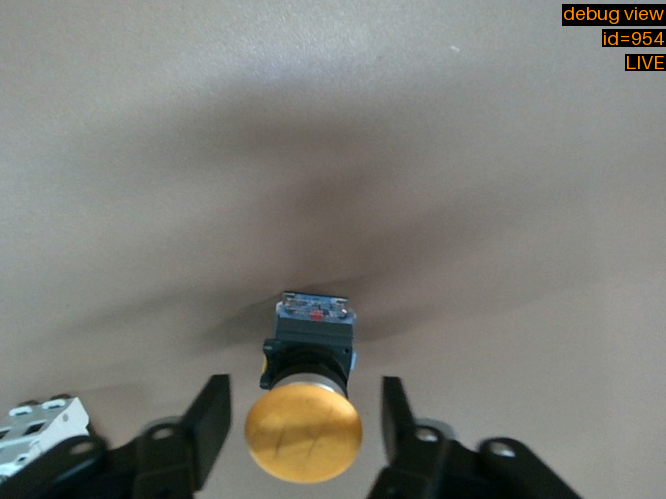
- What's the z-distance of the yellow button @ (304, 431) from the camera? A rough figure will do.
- 13 cm
